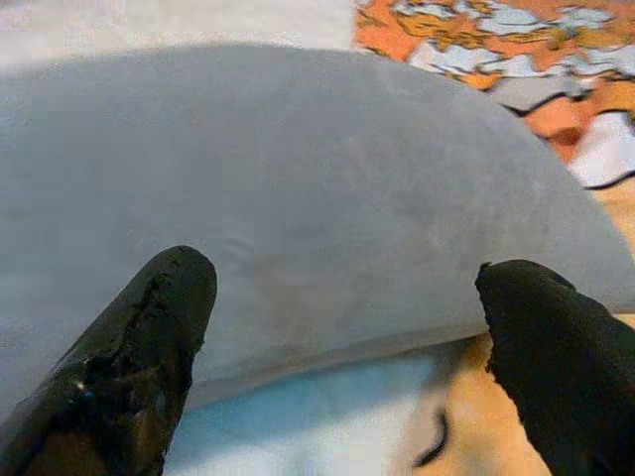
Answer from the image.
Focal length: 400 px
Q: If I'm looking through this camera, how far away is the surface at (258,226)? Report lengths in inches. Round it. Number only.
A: 6
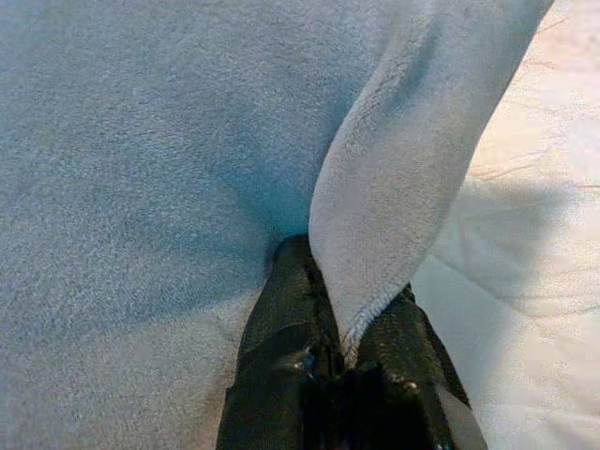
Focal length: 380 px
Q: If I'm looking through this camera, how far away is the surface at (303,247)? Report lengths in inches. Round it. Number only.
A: 3
